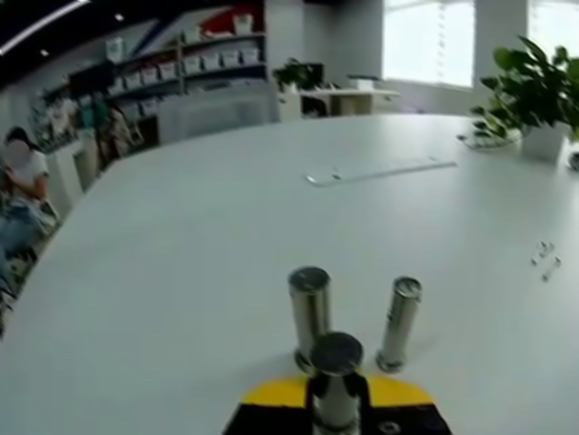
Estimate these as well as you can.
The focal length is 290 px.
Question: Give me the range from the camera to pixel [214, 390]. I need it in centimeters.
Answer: 14.3 centimeters.

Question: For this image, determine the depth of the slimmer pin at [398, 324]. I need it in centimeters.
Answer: 12.7 centimeters.

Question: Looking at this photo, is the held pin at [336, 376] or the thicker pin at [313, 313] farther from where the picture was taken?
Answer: It's the thicker pin.

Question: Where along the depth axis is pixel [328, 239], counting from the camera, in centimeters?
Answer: 27.7 centimeters, roughly.

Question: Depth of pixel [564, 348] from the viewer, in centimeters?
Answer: It's 11.8 centimeters away.

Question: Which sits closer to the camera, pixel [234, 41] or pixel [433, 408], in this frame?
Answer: The nearer one is pixel [433, 408].

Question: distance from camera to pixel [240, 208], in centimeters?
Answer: It's roughly 35.9 centimeters from the lens.

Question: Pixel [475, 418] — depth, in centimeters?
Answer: About 10.2 centimeters.

